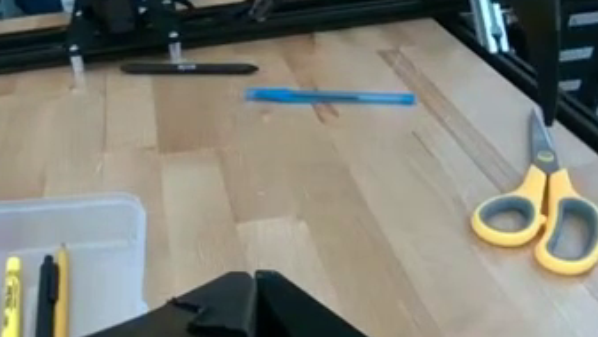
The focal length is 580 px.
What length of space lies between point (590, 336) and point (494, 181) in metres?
0.138

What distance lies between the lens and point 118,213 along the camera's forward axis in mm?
357

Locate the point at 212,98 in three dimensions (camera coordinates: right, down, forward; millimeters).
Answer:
(-83, -66, 541)

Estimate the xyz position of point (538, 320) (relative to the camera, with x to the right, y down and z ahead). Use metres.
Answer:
(0.130, 0.084, 0.338)

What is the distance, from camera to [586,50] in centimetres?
76.5

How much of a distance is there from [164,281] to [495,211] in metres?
0.226

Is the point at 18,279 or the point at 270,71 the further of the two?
the point at 270,71

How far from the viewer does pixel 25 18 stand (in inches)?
27.11

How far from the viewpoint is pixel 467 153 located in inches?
18.59

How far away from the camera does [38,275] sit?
341 millimetres

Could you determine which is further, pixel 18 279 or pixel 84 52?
pixel 84 52

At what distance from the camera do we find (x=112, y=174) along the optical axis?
1.448 feet

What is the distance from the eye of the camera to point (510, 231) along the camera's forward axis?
397mm

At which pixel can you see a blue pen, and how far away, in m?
(329,98), 0.538 m

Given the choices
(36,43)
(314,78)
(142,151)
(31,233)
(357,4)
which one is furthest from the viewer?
(357,4)

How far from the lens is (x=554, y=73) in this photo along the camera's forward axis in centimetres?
33.0

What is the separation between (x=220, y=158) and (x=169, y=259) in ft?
0.390

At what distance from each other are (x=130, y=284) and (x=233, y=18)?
15.29 inches
